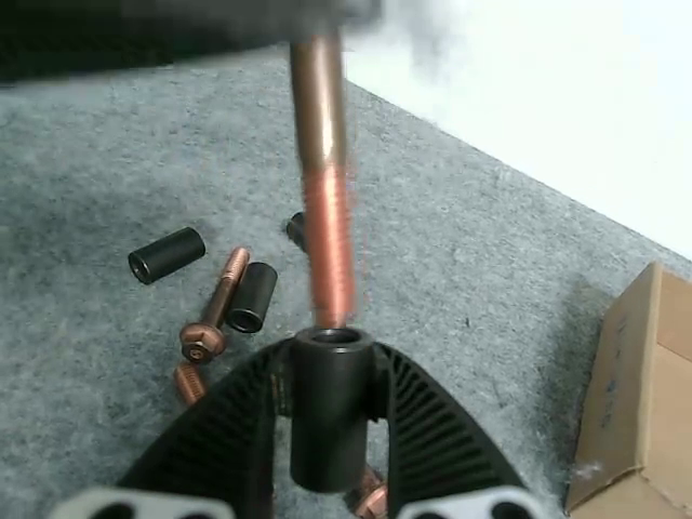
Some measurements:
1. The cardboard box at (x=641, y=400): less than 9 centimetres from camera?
No.
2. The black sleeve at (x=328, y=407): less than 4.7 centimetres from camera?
No.
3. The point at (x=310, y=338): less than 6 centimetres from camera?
No.
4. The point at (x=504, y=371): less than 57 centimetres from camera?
Yes.
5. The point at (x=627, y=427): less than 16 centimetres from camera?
No.
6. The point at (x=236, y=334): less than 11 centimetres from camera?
No.
